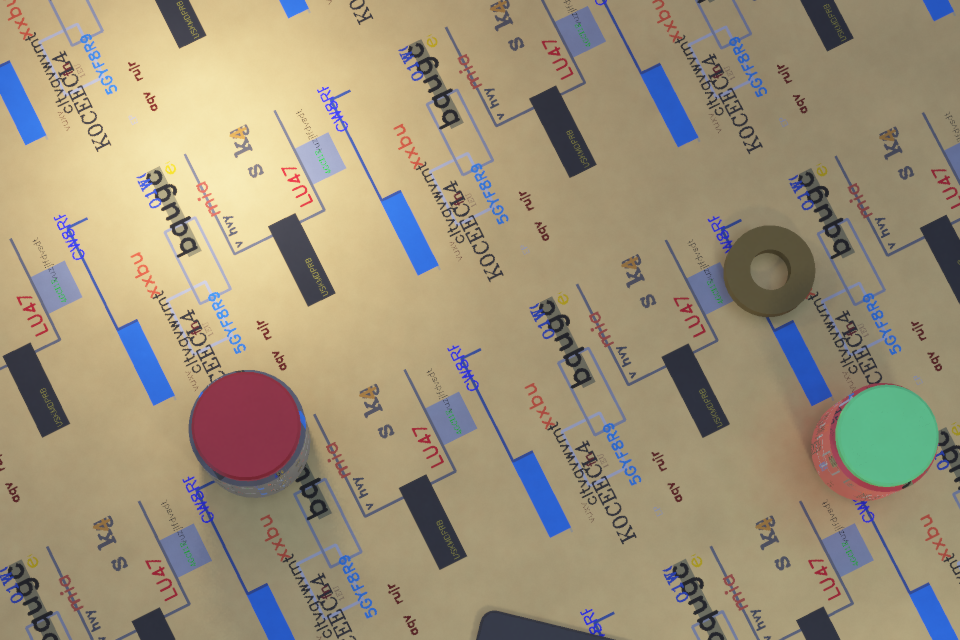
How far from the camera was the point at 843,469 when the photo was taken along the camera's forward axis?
223.1cm

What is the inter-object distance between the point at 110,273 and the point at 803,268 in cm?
54.2

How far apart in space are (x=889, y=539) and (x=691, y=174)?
1.068 ft

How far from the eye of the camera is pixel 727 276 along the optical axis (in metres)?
2.336

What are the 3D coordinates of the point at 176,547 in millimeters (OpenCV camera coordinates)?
(-235, 176, 2316)

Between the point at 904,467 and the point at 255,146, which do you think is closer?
the point at 904,467

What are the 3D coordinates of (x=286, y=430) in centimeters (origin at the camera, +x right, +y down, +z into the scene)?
(-14.1, 8.1, 218.5)

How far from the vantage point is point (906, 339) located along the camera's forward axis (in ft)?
7.720

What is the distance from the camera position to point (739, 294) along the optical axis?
2.335 metres

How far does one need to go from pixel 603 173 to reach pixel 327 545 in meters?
0.364

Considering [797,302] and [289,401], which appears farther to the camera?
[797,302]

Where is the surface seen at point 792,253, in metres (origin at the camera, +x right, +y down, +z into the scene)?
(0.244, -0.052, 2.340)

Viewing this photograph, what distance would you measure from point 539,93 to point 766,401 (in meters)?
0.302

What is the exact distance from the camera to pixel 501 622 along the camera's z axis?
2.307m

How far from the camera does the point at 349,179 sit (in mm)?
2357

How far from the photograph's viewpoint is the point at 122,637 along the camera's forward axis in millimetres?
2306

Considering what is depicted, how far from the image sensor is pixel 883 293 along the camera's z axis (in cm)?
235.7

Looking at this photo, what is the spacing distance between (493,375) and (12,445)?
1.239 ft

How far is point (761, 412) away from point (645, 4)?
338 millimetres

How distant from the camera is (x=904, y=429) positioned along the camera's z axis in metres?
2.218
